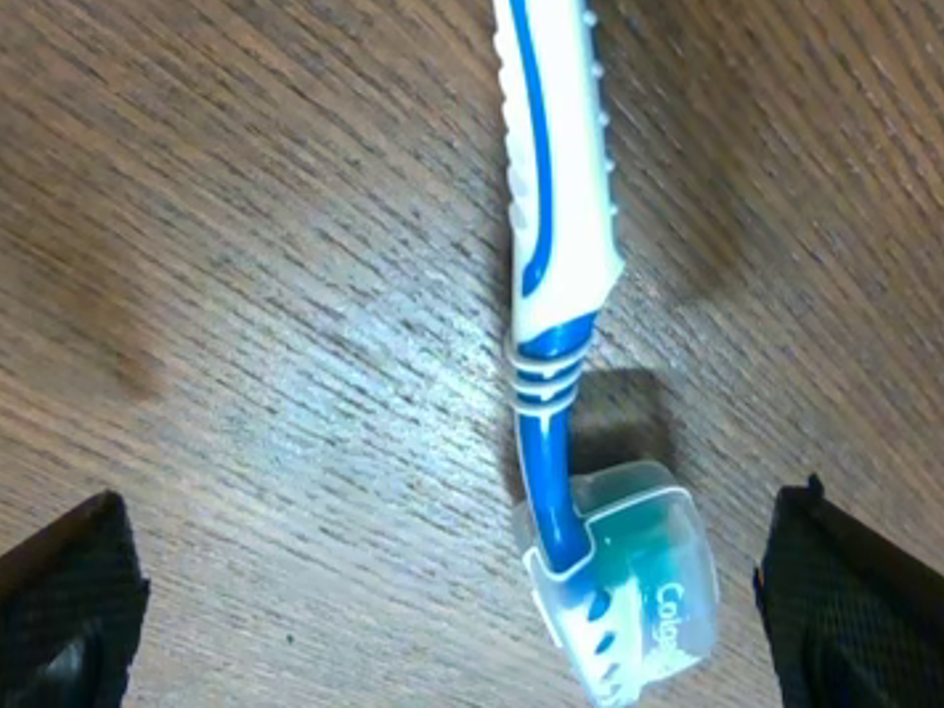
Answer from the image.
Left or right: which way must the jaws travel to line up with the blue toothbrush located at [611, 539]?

right

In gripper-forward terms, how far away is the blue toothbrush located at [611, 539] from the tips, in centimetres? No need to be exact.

~1 centimetre

